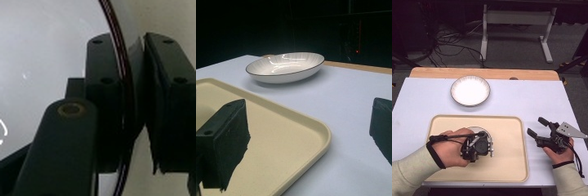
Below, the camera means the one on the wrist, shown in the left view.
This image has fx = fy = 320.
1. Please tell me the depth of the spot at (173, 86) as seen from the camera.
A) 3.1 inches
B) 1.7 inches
A) 3.1 inches
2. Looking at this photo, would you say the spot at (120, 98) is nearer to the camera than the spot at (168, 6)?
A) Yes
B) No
A) Yes
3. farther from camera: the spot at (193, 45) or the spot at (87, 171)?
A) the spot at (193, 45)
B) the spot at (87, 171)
A) the spot at (193, 45)
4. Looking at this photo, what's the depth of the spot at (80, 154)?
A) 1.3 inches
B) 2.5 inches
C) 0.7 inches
B) 2.5 inches
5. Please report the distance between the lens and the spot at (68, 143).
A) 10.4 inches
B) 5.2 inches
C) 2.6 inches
C) 2.6 inches
